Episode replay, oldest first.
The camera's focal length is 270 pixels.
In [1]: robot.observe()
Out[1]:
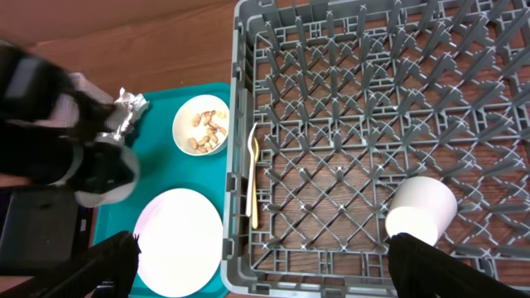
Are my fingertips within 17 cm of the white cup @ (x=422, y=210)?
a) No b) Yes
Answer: a)
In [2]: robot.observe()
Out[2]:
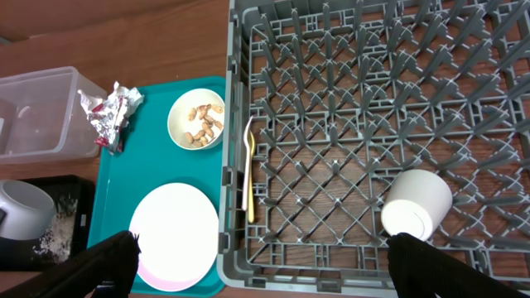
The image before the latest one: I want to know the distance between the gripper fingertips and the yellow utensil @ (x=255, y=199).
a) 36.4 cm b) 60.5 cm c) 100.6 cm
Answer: a)
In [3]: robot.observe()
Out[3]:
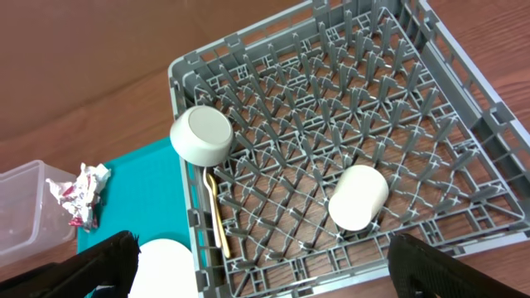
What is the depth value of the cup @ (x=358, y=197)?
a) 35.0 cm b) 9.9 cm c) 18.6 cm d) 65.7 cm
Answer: a)
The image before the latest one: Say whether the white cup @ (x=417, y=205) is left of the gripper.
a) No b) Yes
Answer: a)
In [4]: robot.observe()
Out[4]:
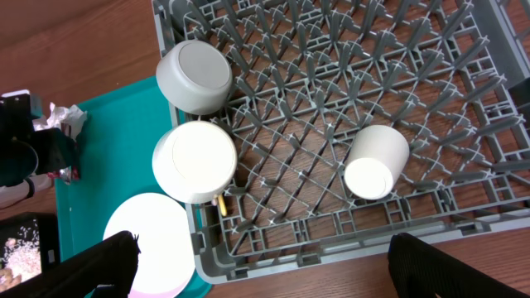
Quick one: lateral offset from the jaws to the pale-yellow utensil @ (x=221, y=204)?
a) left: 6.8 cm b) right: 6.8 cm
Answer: a)
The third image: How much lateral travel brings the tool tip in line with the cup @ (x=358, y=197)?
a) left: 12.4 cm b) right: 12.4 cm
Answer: b)
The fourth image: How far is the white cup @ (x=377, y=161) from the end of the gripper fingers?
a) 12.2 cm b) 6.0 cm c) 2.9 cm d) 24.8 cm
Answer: d)
